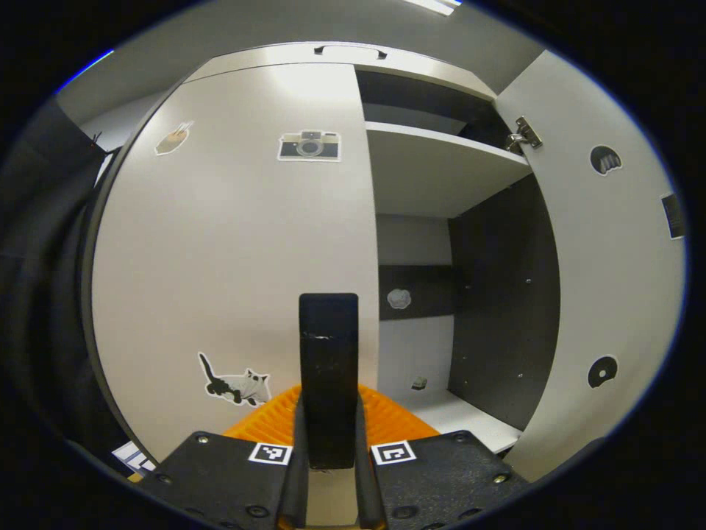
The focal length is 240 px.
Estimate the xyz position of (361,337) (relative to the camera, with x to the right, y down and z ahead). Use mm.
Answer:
(6, 53, 145)

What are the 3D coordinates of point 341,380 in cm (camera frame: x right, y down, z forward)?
(-0.5, 6.8, 10.8)

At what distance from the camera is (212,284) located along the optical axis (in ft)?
0.451

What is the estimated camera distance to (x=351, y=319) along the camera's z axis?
0.115 m

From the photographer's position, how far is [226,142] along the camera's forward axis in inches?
6.14

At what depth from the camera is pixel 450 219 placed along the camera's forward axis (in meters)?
0.486

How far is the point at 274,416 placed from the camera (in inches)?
3.52

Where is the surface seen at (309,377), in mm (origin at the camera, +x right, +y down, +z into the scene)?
(-21, 66, 107)

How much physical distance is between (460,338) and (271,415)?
446 millimetres

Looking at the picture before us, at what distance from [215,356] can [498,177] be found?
41.2 cm

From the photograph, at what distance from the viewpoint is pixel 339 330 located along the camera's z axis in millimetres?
113

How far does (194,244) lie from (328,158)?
4.88 inches

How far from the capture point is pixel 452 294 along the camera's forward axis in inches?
18.97

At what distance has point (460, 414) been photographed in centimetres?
31.0

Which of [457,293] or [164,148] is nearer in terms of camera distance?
[164,148]

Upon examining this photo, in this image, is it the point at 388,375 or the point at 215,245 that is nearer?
the point at 215,245

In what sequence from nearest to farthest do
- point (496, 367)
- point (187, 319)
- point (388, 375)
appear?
point (187, 319)
point (496, 367)
point (388, 375)

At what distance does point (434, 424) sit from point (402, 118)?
62.3 cm

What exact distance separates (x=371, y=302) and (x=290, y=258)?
0.062 metres

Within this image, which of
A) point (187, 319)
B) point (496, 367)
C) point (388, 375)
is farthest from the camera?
point (388, 375)

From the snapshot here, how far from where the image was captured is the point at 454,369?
433mm

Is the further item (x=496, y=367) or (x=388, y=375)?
(x=388, y=375)

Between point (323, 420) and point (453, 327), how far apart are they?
17.61 inches
